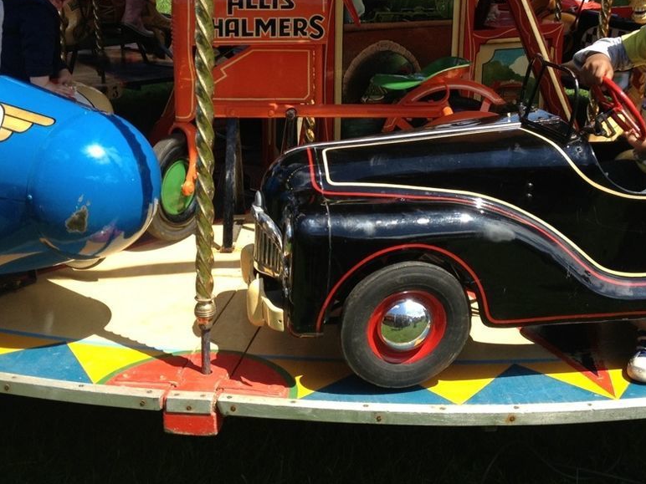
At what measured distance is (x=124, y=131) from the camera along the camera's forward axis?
9.72 ft

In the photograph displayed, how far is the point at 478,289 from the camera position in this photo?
2.70 metres

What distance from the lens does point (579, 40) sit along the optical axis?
270 inches

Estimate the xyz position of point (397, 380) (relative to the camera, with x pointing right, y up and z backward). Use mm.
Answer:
(211, -393, -2725)

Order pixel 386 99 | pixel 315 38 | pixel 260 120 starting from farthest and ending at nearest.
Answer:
pixel 260 120, pixel 386 99, pixel 315 38

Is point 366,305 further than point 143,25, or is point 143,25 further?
point 143,25

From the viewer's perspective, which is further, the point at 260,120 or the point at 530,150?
the point at 260,120

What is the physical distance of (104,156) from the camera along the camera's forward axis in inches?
110

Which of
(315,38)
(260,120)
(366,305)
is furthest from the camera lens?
(260,120)

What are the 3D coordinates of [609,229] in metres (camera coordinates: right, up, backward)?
(0.85, 0.04, -2.82)

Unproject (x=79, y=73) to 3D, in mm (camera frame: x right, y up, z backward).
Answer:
(-1559, 1076, -6079)

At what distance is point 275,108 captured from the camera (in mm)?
3755

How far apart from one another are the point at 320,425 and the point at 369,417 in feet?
2.83

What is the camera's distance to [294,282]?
8.60 feet

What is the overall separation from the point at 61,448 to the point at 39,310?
47 cm

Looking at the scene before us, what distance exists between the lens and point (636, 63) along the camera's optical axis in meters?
3.13

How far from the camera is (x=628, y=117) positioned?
2.82m

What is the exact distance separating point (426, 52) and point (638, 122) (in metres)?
2.01

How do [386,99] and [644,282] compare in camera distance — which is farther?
[386,99]

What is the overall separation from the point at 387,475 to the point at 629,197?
117cm

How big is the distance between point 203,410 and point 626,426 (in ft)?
5.27

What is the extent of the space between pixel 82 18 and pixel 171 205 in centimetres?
259

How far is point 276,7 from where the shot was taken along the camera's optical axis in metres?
3.32
